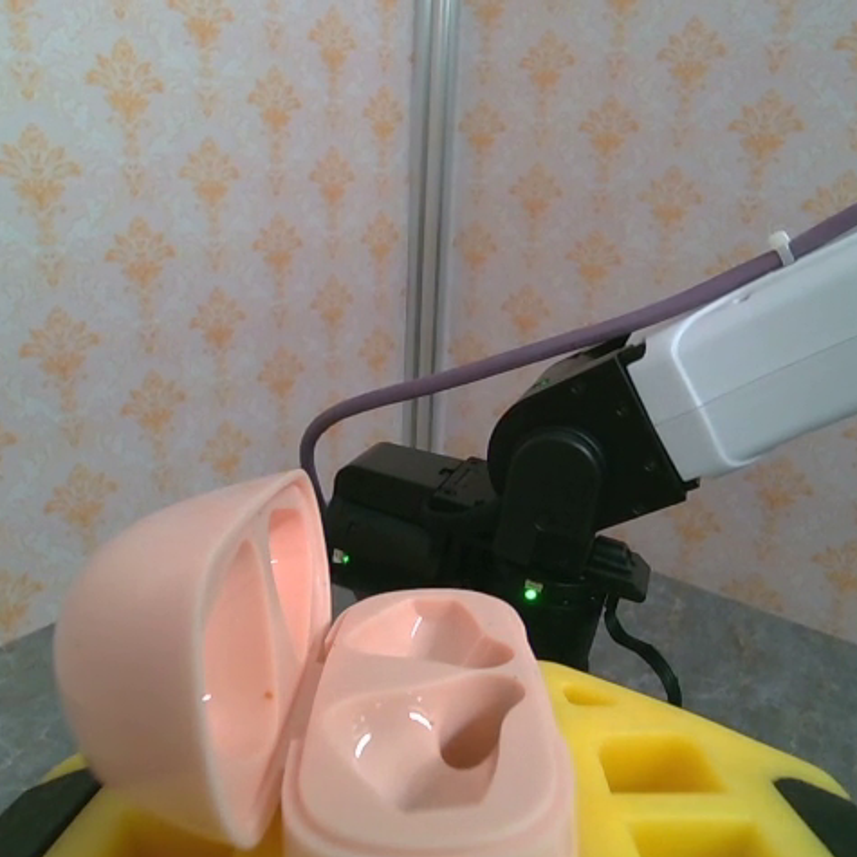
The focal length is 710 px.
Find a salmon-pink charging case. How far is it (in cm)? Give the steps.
Location: (419, 740)
Edge pixels: (56, 668), (536, 668)
Span in the image = 536 - 56 = 480 px
Actual span ≈ 4.2 cm
Distance from the camera = focal length · actual span / span in the image = 710 · 4.2 / 480 = 6.2 cm
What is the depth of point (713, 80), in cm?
60.7
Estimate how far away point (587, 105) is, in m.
0.68
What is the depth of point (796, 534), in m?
0.66
